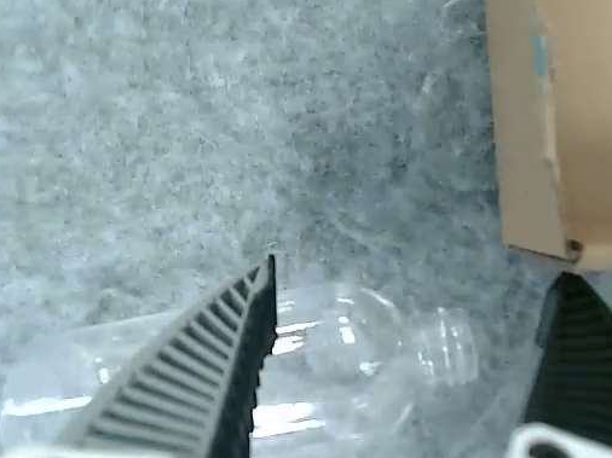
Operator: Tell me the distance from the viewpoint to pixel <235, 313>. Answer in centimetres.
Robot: approx. 11.3cm
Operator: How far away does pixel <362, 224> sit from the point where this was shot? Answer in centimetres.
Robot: approx. 16.6cm
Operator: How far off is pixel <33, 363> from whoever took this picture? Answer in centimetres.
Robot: approx. 18.8cm
